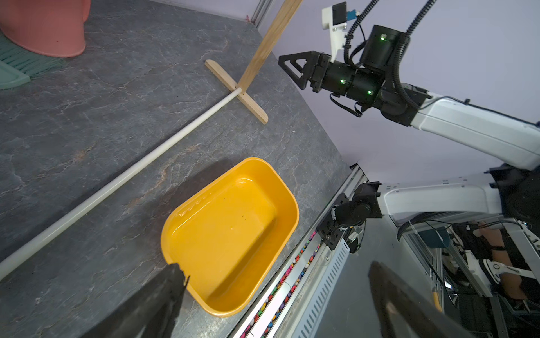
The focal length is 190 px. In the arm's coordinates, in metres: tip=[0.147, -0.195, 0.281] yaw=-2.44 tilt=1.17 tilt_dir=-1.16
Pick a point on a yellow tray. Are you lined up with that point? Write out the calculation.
Yellow tray: pixel (227, 231)
Going straight down, the gripper lands at: (168, 296)
Error right in the image ≈ 0.075 m
Error up in the image ≈ 0.100 m
Image right, in the arm's axes = (cos(yaw), sin(yaw)) = (cos(-2.44), sin(-2.44)) = (-0.764, -0.645)
Image up, in the arm's axes = (-sin(yaw), cos(yaw)) = (0.645, -0.764)
Move = error right × image right + error up × image up = 0.075 × (-0.764, -0.645) + 0.100 × (0.645, -0.764) = (0.007, -0.125) m
Goal = tip + move = (0.147, -0.195) + (0.007, -0.125) = (0.154, -0.320) m
Length of the move = √(0.007² + (-0.125)²) = 0.125 m
Lined up (within 0.02 m)? 0.125 ≥ 0.02, so no
